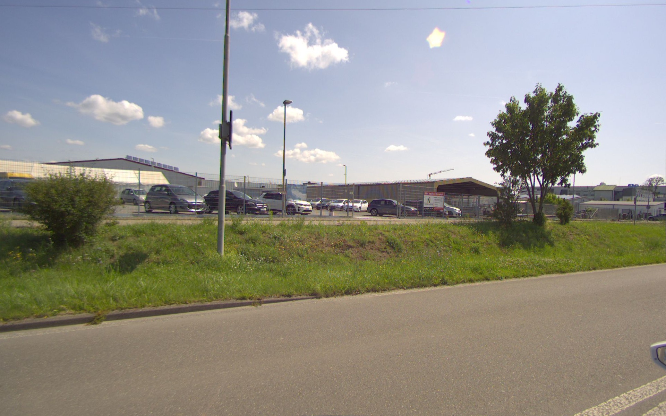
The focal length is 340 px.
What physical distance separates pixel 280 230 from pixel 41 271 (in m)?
4.96

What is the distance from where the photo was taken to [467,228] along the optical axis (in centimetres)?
1330

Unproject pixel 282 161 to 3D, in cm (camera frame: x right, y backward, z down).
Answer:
(-305, -1967, -270)

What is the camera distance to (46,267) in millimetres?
5568

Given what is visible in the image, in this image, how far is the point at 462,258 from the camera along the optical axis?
9254 mm

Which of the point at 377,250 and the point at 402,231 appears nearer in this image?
the point at 377,250

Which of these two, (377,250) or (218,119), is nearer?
(218,119)

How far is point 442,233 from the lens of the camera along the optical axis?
40.6 feet

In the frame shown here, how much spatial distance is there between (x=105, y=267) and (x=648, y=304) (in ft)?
29.8

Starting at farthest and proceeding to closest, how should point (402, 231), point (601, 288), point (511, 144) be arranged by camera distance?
point (511, 144), point (402, 231), point (601, 288)

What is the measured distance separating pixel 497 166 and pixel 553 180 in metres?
2.53

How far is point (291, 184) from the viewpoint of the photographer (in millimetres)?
20303

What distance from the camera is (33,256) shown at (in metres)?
5.74

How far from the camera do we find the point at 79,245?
20.7 feet

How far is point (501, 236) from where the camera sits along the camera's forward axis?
13396 millimetres

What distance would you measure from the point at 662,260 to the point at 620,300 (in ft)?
25.8

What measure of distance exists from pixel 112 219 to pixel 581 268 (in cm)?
1144

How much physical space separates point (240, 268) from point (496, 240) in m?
10.1

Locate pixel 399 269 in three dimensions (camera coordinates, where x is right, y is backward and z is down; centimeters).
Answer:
(141, -755, 125)

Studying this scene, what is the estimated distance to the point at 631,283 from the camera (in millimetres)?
7387

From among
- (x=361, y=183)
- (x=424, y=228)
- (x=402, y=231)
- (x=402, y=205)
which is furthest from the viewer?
(x=361, y=183)

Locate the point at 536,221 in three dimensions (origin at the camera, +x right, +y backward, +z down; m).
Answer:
(9.54, -16.19, 0.51)

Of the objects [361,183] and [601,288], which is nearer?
[601,288]
